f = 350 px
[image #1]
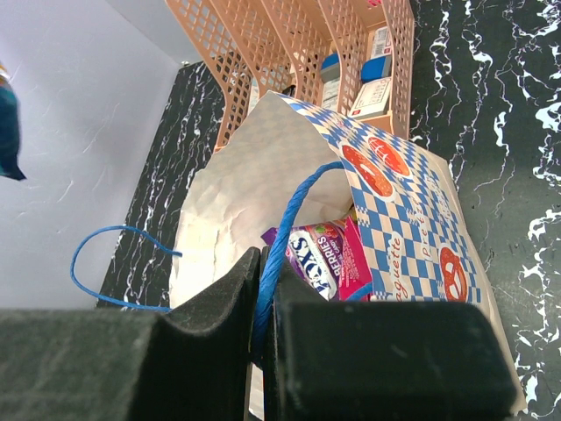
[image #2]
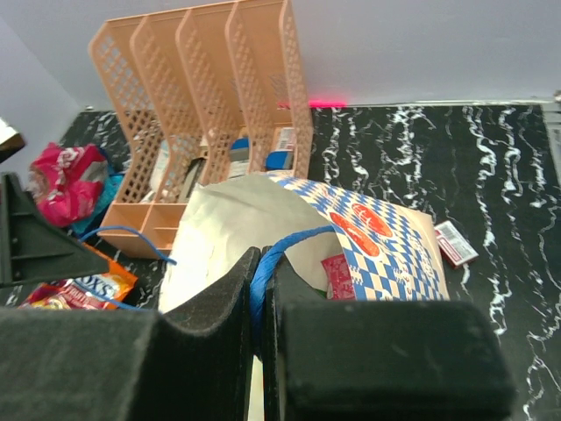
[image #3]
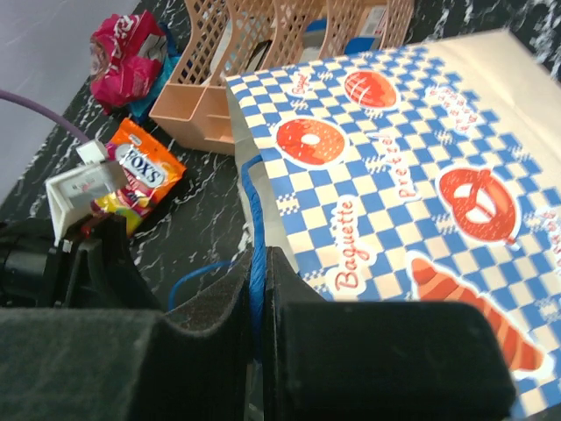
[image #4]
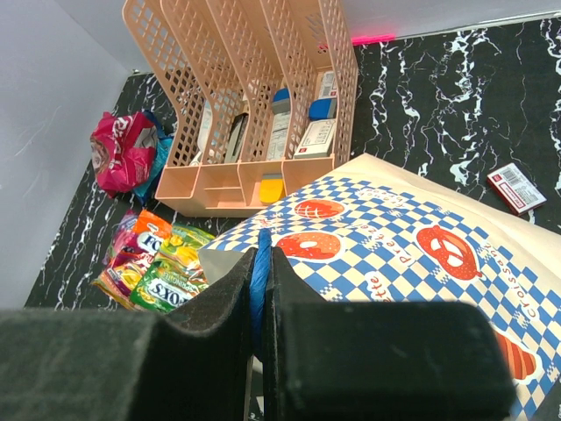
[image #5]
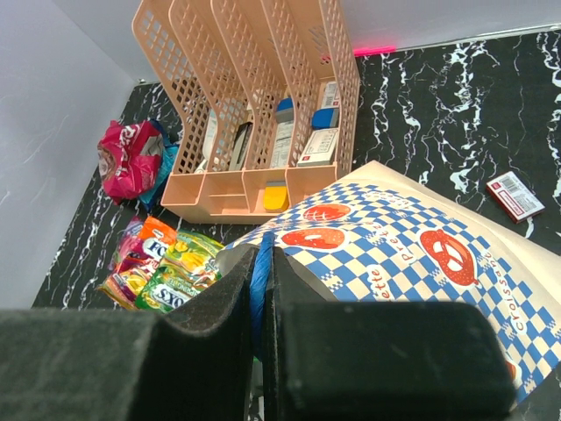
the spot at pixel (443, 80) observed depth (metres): 0.612
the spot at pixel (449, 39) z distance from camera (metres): 0.639
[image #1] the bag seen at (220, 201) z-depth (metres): 0.408
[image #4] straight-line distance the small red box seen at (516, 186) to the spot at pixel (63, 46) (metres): 1.002
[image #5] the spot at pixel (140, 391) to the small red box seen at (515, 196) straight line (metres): 0.560
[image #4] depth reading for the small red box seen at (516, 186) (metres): 0.467
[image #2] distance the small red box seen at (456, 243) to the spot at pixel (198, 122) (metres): 0.549
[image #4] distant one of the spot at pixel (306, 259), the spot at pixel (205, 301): spot at pixel (306, 259)
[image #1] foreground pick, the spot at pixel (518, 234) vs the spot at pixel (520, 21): spot at pixel (518, 234)
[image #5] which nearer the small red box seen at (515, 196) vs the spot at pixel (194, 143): small red box seen at (515, 196)
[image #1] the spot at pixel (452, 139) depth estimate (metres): 0.488
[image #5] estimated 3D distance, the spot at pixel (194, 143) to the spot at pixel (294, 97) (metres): 0.242
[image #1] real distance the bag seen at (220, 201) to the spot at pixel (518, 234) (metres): 0.355
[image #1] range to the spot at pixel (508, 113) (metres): 0.457
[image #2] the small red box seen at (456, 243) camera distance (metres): 0.513
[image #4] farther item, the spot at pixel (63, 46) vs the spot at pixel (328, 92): spot at pixel (63, 46)
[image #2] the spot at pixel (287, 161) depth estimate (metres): 0.656
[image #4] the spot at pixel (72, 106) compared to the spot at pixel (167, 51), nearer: spot at pixel (167, 51)
